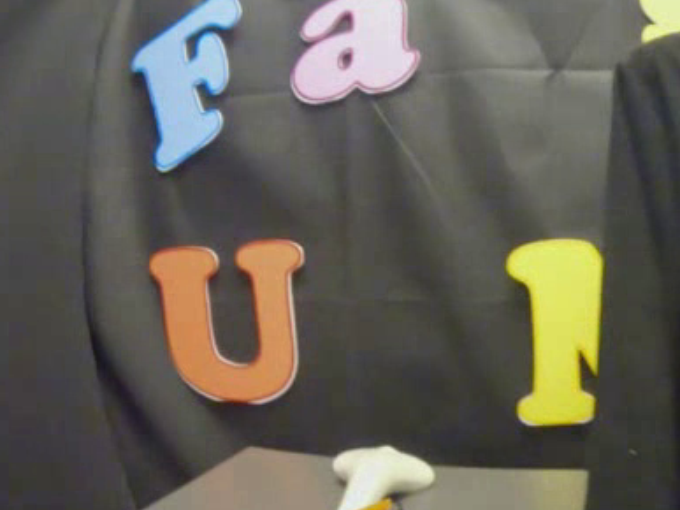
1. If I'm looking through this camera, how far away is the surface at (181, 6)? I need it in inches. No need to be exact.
Maybe 41 inches.
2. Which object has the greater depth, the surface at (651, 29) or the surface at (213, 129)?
I think the surface at (213, 129).
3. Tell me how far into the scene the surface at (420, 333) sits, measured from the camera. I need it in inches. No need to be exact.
The depth is 32 inches.
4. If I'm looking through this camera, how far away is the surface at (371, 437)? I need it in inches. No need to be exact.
Close to 34 inches.
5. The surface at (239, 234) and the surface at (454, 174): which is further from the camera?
The surface at (239, 234), it's more distant.
